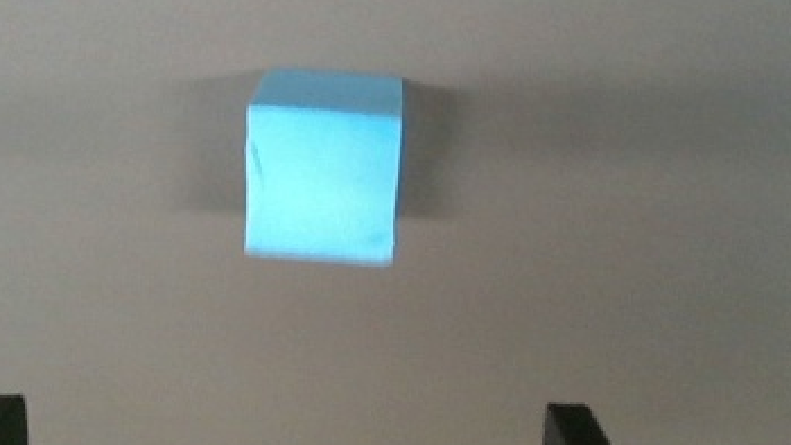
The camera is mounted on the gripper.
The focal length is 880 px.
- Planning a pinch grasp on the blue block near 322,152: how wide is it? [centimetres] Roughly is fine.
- 6 cm
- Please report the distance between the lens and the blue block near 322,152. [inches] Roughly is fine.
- 13 in
